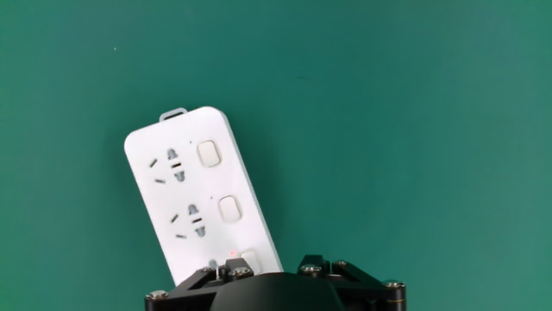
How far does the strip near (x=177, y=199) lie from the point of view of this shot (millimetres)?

Approx. 279 mm.

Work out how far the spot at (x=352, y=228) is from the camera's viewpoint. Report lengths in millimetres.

Approx. 309 mm.

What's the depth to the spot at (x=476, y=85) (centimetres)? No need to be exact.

Approx. 31 cm.

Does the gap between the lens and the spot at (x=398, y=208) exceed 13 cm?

Yep.

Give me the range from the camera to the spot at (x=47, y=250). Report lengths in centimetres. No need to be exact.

Approx. 31 cm.

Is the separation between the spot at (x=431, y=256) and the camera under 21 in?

Yep.

